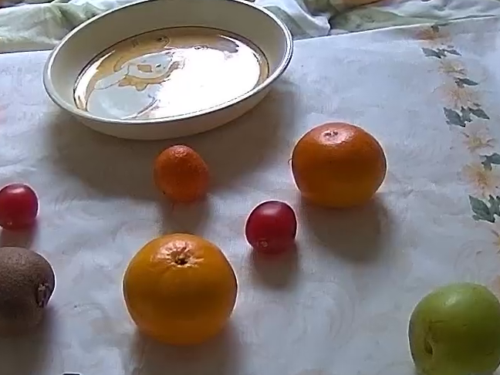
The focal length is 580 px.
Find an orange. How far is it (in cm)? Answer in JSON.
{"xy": [178, 286], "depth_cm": 27.5}
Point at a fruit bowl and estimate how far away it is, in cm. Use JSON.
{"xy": [166, 66], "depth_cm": 46.6}
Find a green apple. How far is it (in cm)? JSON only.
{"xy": [457, 328], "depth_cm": 25.7}
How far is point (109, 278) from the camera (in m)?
0.33
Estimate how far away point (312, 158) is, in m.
0.34
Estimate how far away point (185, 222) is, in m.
0.36
